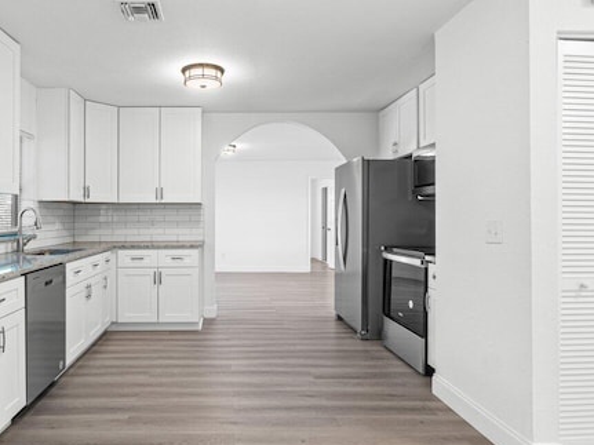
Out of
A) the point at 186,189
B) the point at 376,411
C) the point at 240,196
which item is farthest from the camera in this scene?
the point at 240,196

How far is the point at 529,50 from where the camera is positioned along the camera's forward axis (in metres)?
2.22

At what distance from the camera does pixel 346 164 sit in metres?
5.03

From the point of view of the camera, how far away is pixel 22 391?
2.65 metres

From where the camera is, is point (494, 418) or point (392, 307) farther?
point (392, 307)

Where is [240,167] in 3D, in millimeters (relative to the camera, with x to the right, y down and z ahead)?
(-1245, -1208, 10500)

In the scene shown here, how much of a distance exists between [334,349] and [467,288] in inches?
70.7

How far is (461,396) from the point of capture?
9.32 ft

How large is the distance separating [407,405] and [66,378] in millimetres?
2366

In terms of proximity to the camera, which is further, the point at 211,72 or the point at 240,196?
the point at 240,196

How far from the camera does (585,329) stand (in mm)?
2261

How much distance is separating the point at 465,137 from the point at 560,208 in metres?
0.73

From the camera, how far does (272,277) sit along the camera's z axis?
938 cm

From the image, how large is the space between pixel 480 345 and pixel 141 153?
12.7ft

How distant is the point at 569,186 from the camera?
2.25m

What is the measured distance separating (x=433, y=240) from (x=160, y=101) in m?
3.05

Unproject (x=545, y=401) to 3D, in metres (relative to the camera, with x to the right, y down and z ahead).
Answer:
(1.12, 0.81, 2.22)

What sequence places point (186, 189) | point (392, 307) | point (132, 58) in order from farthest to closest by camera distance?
point (186, 189)
point (392, 307)
point (132, 58)

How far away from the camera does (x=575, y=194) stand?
2251mm

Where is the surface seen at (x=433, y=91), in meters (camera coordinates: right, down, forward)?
(1.10, -1.06, 3.92)

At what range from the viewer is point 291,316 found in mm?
5689

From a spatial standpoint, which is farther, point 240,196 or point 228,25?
point 240,196

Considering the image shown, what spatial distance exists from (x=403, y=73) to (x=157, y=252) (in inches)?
114
